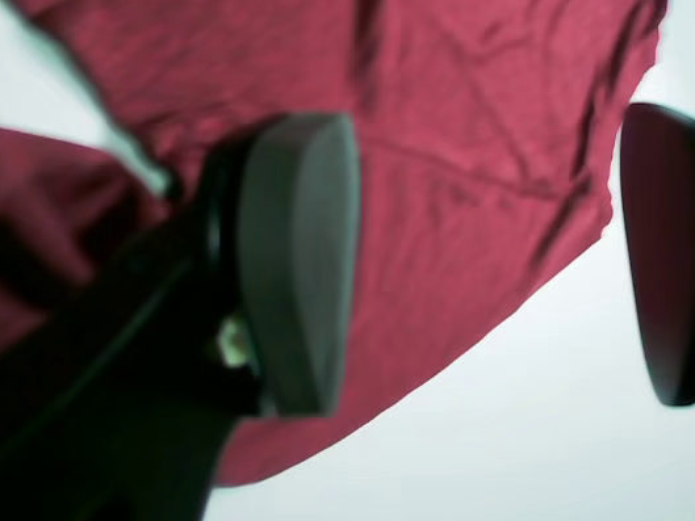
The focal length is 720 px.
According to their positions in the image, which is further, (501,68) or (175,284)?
(501,68)

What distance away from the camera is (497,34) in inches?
14.85

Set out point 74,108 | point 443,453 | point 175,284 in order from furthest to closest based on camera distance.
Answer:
point 443,453
point 74,108
point 175,284

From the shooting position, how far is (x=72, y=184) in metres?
0.25

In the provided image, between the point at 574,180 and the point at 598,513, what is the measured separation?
225 millimetres

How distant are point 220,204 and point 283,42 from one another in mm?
221

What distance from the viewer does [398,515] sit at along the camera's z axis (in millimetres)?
347

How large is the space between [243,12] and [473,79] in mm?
135

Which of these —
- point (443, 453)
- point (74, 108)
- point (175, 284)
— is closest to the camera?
point (175, 284)

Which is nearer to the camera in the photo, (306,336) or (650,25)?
(306,336)

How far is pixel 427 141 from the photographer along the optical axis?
0.35 m

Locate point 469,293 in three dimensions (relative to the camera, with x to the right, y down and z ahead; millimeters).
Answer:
(64, 17, 371)

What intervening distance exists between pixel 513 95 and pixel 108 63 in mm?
218

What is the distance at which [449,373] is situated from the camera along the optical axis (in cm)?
36.4

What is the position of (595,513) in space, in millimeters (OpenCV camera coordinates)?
(165, 167, 474)

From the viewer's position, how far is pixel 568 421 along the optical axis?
1.455 feet

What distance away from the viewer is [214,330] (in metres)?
0.09

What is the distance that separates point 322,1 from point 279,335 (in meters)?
0.24

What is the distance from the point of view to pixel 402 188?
337 millimetres

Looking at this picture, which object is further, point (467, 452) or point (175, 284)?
point (467, 452)

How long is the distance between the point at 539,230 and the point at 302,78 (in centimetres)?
17.6

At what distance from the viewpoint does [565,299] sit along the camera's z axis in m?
0.43

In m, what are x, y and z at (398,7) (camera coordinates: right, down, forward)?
(0.024, -0.119, 0.330)
